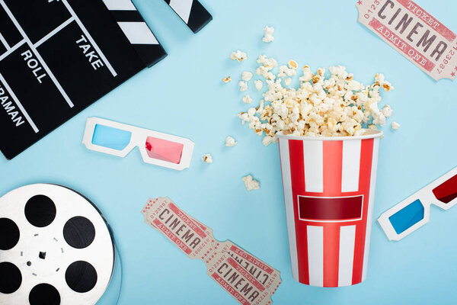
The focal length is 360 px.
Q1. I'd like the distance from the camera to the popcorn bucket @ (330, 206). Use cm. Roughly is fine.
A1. 40

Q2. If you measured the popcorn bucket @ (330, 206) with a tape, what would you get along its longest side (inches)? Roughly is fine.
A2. 7

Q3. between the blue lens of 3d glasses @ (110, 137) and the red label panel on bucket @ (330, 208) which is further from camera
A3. blue lens of 3d glasses

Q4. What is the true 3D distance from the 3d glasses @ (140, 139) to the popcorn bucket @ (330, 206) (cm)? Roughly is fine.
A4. 26

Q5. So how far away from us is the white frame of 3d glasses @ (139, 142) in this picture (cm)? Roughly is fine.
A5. 49

